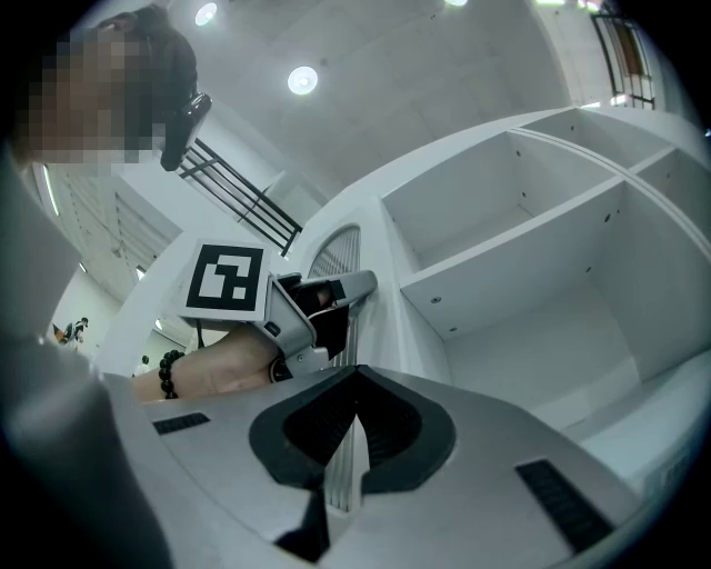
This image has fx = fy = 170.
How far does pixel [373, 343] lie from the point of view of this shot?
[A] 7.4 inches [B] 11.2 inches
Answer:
[A]
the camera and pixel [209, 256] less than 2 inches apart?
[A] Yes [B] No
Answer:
[B]
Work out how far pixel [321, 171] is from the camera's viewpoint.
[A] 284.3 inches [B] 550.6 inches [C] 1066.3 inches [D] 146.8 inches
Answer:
[D]
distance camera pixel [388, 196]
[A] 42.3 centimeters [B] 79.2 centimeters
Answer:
[A]
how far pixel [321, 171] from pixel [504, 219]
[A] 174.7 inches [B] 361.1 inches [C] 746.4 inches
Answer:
[A]
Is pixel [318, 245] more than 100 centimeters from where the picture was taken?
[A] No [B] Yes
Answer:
[A]
